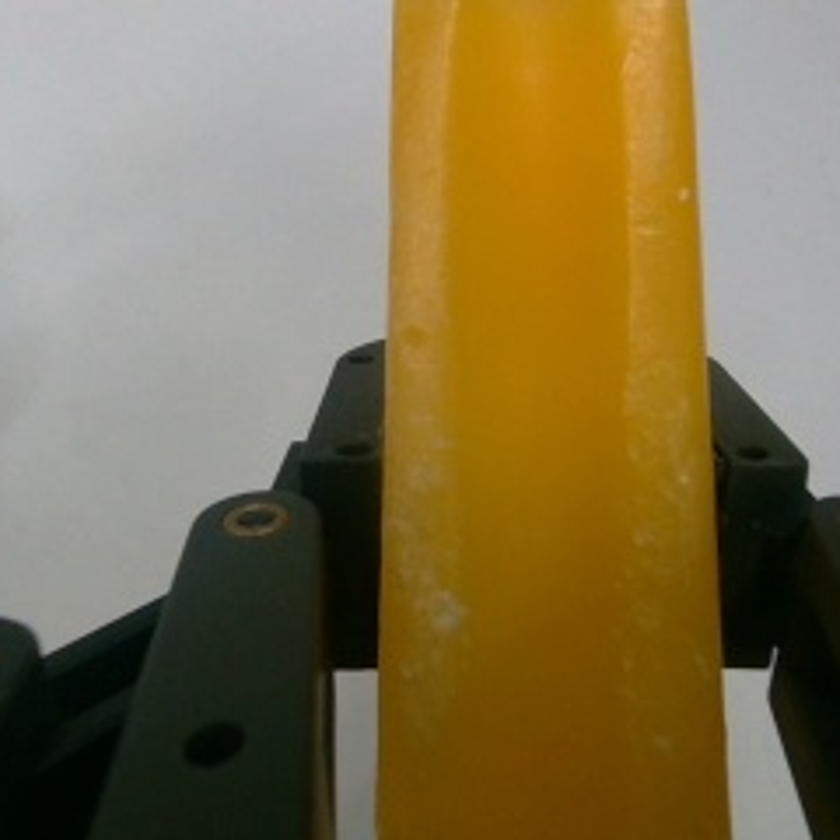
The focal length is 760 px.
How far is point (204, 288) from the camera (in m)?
0.219
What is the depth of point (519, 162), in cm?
7.8
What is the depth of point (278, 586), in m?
0.068
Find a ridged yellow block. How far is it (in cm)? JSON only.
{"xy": [551, 705], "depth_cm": 6.9}
